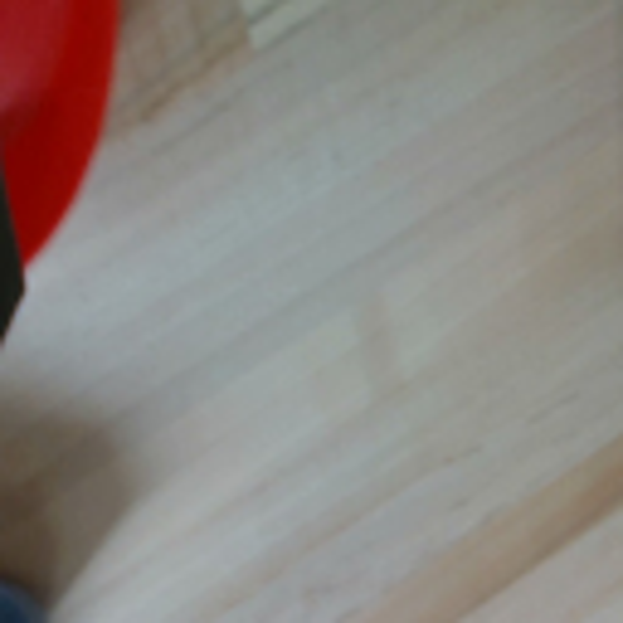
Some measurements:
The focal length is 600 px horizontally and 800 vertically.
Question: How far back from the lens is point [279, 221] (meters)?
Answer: 0.200 m

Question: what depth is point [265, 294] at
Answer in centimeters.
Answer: 20.6 cm

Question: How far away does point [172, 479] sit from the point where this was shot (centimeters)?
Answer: 21.8 cm

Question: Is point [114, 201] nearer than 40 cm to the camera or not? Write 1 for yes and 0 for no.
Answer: 1

